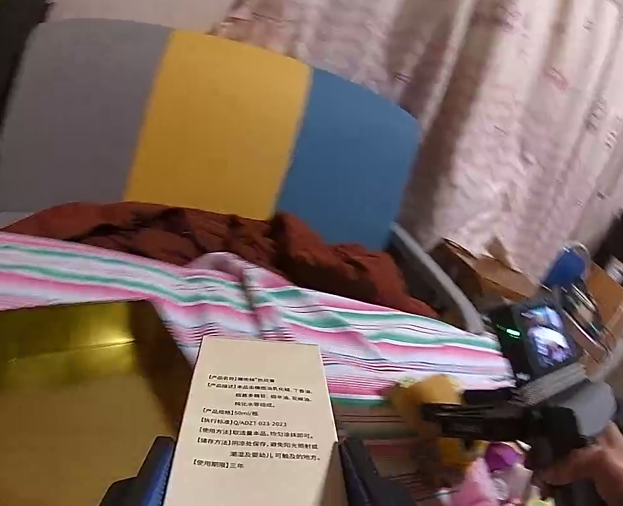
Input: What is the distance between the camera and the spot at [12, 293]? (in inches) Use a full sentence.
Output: The spot at [12, 293] sits 13 inches from the camera.
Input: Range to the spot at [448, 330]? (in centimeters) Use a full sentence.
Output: The estimated depth of the spot at [448, 330] from the camera is 66 centimeters.
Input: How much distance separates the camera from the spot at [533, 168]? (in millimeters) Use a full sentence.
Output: From the viewpoint of this photo, the spot at [533, 168] is 1347 millimeters away.
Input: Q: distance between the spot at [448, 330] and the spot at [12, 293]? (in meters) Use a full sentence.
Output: Between the spot at [448, 330] and the spot at [12, 293], the distance is 0.65 meters.
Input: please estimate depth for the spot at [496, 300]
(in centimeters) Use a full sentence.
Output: In this image, the depth of the spot at [496, 300] is roughly 123 centimeters.
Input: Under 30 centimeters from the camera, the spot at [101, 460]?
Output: yes
